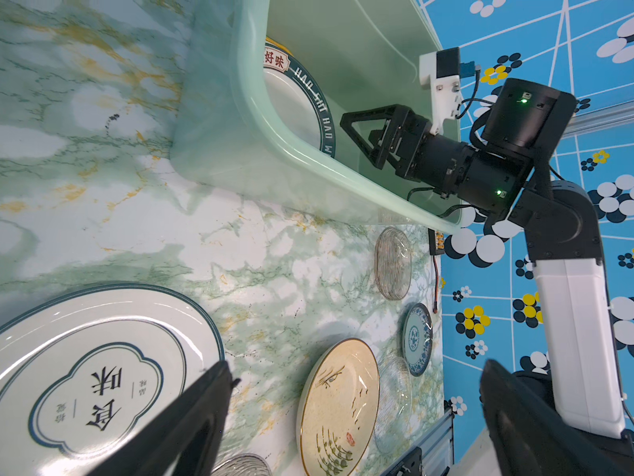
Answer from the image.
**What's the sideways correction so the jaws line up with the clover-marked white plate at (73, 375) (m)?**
0.217 to the left

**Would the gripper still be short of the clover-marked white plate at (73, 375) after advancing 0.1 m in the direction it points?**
nope

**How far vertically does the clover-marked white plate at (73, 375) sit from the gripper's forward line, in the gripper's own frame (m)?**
0.105 down

